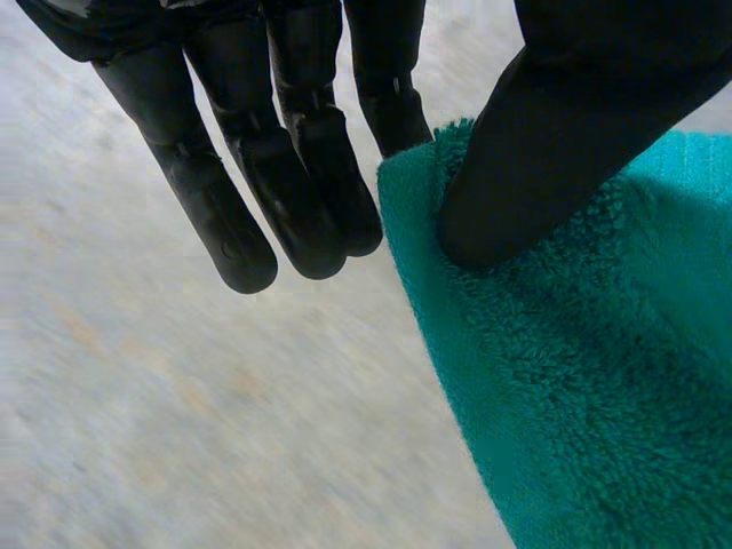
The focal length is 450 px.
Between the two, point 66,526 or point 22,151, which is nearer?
point 66,526

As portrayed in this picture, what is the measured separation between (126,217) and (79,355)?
0.178 metres

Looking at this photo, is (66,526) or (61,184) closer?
(66,526)

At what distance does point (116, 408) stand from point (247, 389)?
154 mm

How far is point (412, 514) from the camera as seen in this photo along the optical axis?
1.658ft

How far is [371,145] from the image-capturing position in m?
0.609

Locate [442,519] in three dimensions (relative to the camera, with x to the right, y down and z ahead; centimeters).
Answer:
(8.5, 27.4, 50.5)

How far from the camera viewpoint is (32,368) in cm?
52.7

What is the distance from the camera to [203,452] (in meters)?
0.512

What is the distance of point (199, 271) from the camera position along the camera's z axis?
560mm

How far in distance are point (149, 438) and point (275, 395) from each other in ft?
0.495

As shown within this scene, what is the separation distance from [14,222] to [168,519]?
16.41 inches

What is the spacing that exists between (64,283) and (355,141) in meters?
0.411

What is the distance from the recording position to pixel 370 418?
52.7 cm

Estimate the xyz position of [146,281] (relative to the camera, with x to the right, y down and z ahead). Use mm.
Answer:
(-274, 4, 556)

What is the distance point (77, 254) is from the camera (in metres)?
0.561

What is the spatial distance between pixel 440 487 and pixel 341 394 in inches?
6.14

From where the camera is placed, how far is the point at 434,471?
0.516 metres

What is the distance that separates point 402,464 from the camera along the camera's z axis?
51.7 cm

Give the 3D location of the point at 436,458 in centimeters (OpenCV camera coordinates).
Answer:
(8.0, 20.9, 52.0)
